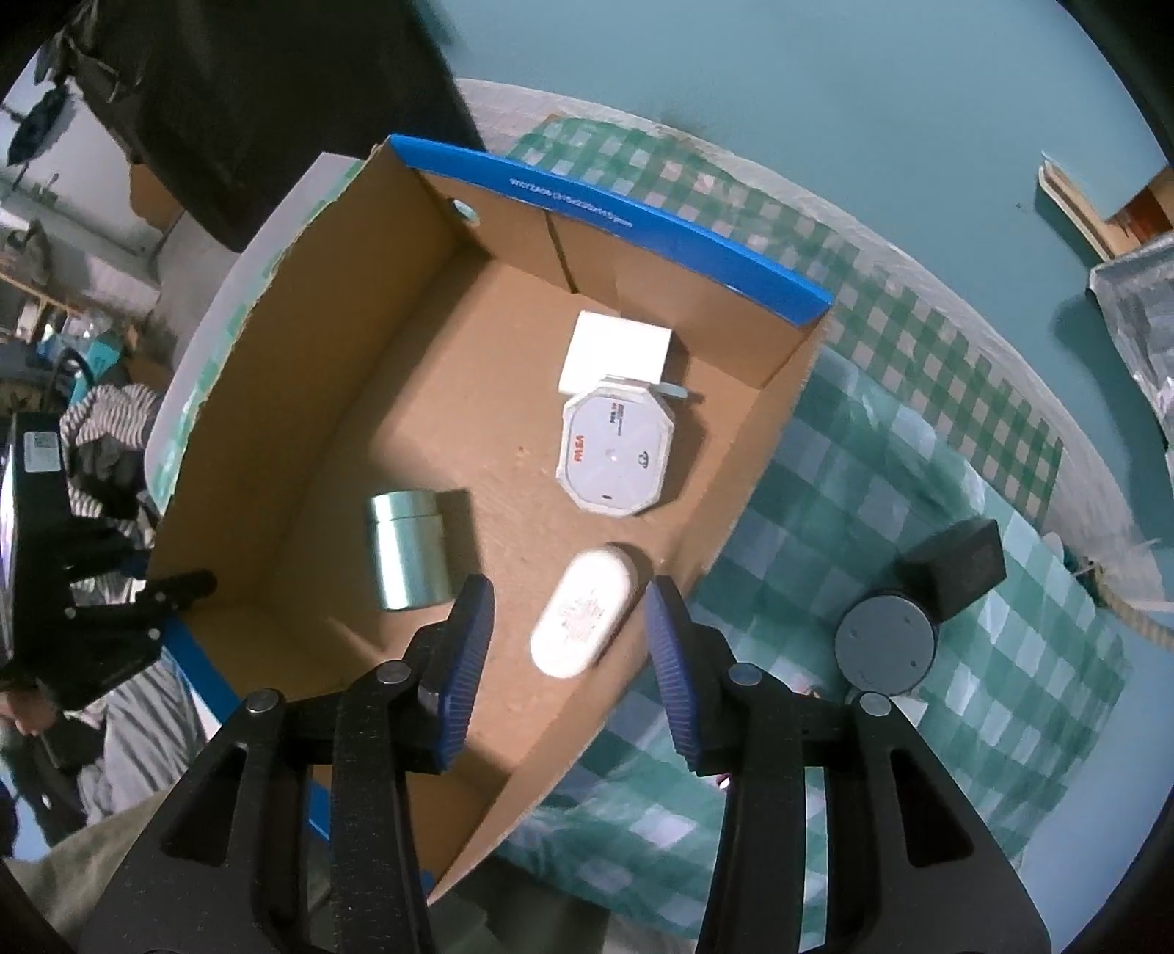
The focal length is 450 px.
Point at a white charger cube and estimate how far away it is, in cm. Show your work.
Position in the image: (614, 352)
Edges: (568, 350), (662, 372)
Apparent size = √((662 - 568)² + (372 - 350)²) = 97 px
Real size ≈ 4.9 cm
Depth = focal length · real size / apparent size = 450 · 4.9 / 97 = 22.7 cm
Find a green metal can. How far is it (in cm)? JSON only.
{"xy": [408, 551], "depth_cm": 22.4}
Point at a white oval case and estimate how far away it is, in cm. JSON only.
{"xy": [582, 623], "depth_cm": 21.0}
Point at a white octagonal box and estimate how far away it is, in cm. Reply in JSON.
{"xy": [614, 456], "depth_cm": 21.1}
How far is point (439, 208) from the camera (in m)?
0.233
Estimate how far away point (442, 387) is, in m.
0.265
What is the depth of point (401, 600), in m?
0.219
